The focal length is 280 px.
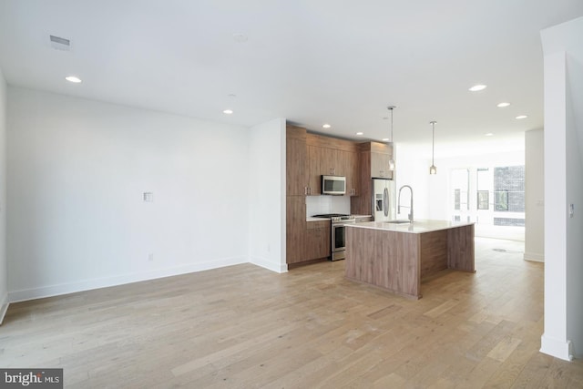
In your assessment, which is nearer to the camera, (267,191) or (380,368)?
(380,368)

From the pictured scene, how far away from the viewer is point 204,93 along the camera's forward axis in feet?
12.7

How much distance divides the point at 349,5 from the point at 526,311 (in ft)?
12.7

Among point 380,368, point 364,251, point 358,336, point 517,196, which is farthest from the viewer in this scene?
point 517,196

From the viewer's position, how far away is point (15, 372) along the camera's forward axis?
7.42 ft

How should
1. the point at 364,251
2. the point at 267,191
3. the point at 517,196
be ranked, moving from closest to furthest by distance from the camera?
the point at 364,251
the point at 267,191
the point at 517,196

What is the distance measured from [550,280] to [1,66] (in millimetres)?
5810

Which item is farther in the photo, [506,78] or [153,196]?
[153,196]

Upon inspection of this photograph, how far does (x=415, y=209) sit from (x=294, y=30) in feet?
30.3

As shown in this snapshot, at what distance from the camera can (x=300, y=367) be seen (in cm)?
227

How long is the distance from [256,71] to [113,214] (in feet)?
10.3

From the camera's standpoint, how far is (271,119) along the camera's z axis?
5.27 m

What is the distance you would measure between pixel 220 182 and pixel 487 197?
29.0ft

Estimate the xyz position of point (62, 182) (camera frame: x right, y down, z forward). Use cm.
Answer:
(-323, -17, 398)

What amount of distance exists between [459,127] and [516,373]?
4.94 m

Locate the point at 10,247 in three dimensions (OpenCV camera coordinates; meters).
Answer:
(-3.65, 0.69, 3.66)

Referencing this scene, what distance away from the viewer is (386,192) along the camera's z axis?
7.25 metres

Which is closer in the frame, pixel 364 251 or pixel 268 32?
pixel 268 32

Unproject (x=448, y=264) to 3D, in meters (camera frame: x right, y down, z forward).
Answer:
(2.96, 1.32, 5.31)

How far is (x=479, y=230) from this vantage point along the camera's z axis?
9477 mm

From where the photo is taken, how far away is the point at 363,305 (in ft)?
11.6

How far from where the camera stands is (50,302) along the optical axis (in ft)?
12.0

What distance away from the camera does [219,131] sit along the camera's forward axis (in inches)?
215
